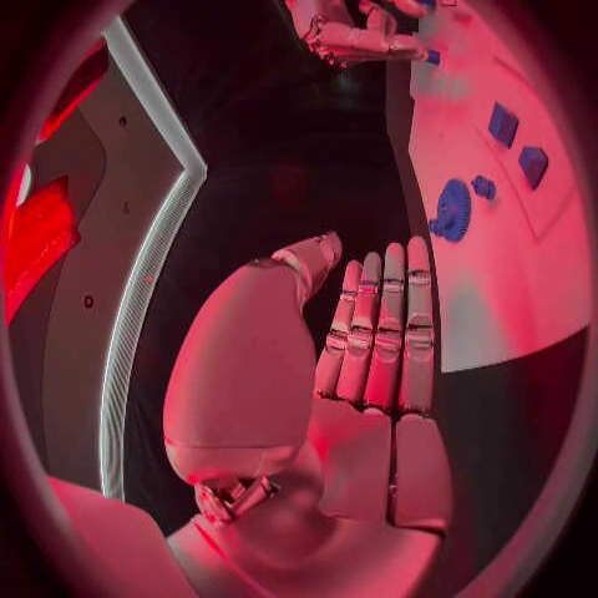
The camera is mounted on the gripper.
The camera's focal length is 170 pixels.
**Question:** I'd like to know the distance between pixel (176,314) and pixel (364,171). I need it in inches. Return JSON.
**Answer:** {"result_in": 55.3}

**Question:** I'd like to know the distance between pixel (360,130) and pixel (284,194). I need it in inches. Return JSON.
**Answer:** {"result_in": 24.1}

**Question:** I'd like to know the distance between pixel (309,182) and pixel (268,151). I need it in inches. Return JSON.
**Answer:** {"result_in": 20.1}

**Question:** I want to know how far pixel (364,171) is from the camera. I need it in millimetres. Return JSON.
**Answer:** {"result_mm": 781}

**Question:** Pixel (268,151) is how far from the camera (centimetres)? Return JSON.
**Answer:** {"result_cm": 107.9}

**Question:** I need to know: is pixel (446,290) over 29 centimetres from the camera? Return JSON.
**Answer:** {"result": false}

